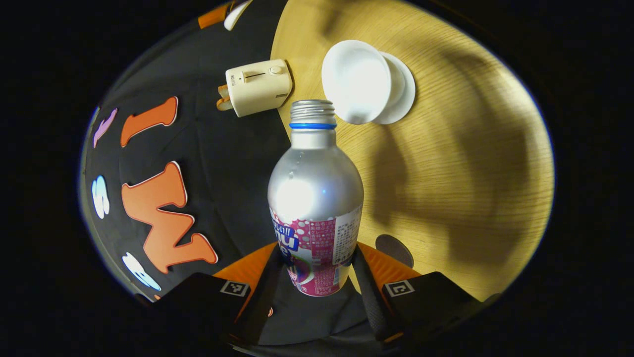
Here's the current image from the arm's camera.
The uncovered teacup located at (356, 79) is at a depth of 5.2 inches.
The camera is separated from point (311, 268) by 4.1 inches.
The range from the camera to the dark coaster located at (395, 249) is 10.6 inches.
